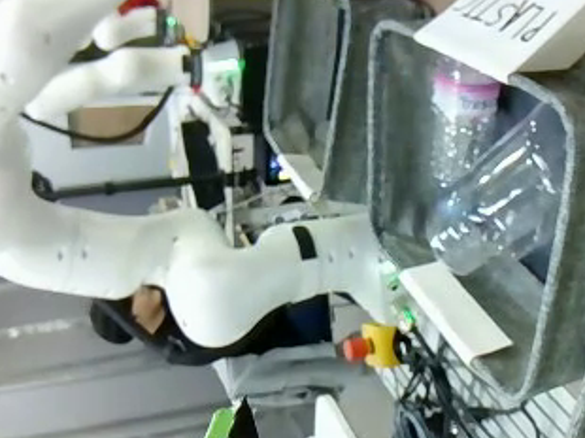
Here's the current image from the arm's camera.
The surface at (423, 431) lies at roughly 39.4 inches from the camera.
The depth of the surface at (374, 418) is 49.0 inches.
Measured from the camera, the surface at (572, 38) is 14.6 inches away.
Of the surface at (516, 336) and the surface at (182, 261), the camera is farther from the surface at (182, 261).
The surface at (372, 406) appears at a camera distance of 49.9 inches.
